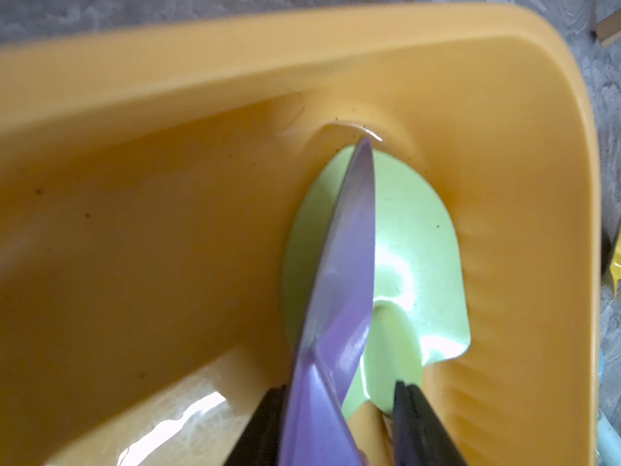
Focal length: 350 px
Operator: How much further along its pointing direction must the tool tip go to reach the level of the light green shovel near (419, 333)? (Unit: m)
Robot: 0.039 meters.
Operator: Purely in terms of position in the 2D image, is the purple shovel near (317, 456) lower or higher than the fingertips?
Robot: Lower.
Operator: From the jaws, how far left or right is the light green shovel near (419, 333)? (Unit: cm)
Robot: Right 3.0 centimeters.
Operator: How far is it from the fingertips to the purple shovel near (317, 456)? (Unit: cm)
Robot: 2.3 centimeters.
